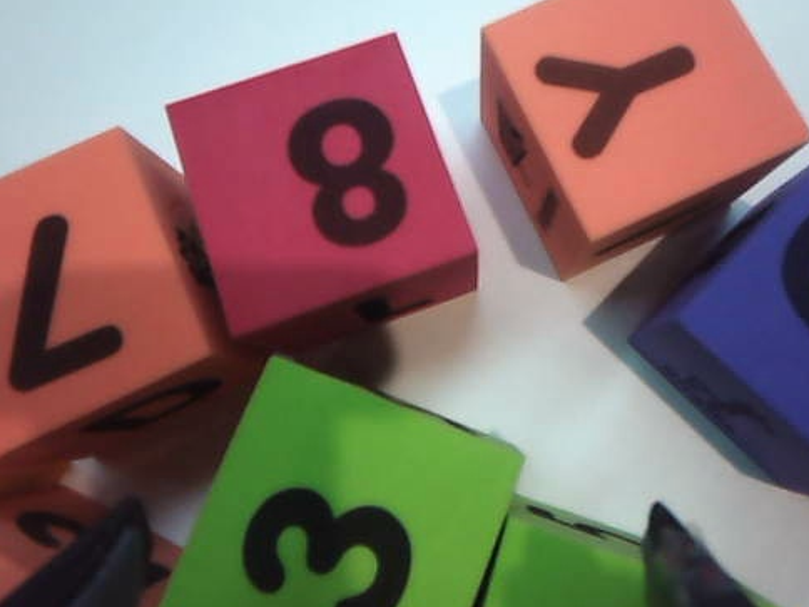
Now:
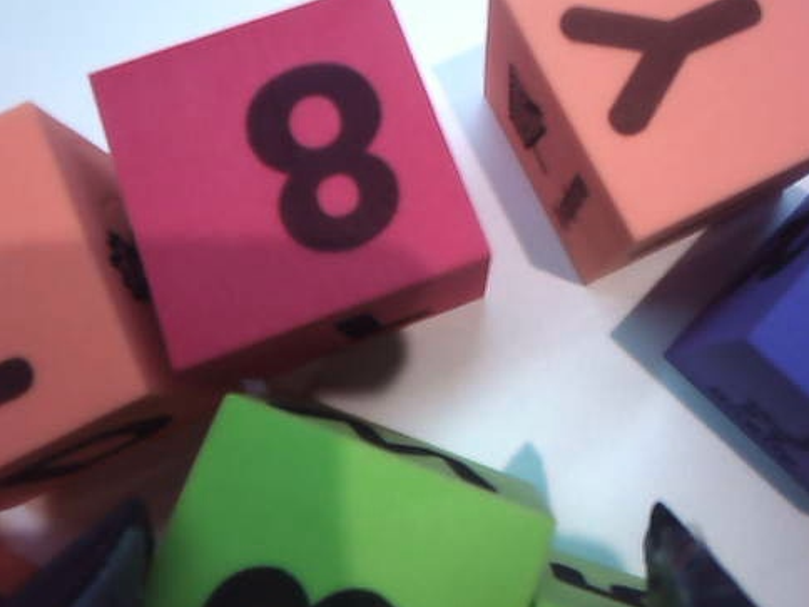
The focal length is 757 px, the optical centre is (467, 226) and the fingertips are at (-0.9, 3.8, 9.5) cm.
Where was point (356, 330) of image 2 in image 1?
[373, 313]
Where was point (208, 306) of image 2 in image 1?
[257, 288]
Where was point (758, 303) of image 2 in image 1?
[689, 293]
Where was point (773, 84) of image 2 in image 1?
[702, 119]
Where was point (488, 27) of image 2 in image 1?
[481, 69]
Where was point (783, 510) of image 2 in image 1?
[725, 470]
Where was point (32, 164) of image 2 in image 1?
[121, 175]
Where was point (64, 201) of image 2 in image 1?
[145, 205]
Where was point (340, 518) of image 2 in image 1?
[357, 451]
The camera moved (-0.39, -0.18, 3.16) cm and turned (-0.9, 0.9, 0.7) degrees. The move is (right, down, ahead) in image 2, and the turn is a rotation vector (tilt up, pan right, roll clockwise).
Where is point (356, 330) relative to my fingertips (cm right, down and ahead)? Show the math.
In image 1: (373, 313)
Lens distortion: small
With the camera's turn undone = (373, 313) rotated by (0.9, -0.9, -0.7) degrees = (362, 302)
Parallax in y = 302 - 330 = -28 px
Pixels from centre = 302 - 226 = 76 px
Depth = (focal length · move down - pixels from centre · move ahead) / parallax = (757 · (-0.18) - 76 · 3.16) / (-28) = (-136.26 - 240.16) / (-28) = -376.42 / (-28) = 13.4 cm
Right of the camera = (x - centre x) · depth / focal length = (356 - 467) · 13.4 / 757 = -2.0 cm
Down from the camera = (y - centre y) · depth / focal length = (330 - 226) · 13.4 / 757 = 1.8 cm
Offset = (right, down, depth) - fingertips = (-2.0, 1.8, 13.4) - (-0.9, 3.8, 9.5) = (-1.1, -2.0, 3.9) cm
Would the fingertips close on that exact spot? no
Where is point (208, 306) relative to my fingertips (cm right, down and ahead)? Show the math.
In image 1: (257, 288)
Lens distortion: small
With the camera's turn undone = (257, 288) rotated by (0.9, -0.9, -0.7) degrees = (245, 279)
Parallax in x = 245 - 208 = 37 px
Pixels from centre = 245 - 467 = -222 px
Depth = (focal length · move right - pixels from centre · move ahead) / parallax = (757 · (-0.39) - (-222) · 3.16) / 37 = (-295.23 - (-701.52)) / 37 = 406.29 / 37 = 11.0 cm
Right of the camera = (x - centre x) · depth / focal length = (208 - 467) · 11.0 / 757 = -3.8 cm
Down from the camera = (y - centre y) · depth / focal length = (306 - 226) · 11.0 / 757 = 1.2 cm
Offset = (right, down, depth) - fingertips = (-3.8, 1.2, 11.0) - (-0.9, 3.8, 9.5) = (-2.9, -2.6, 1.5) cm
Would the fingertips close on that exact spot? no
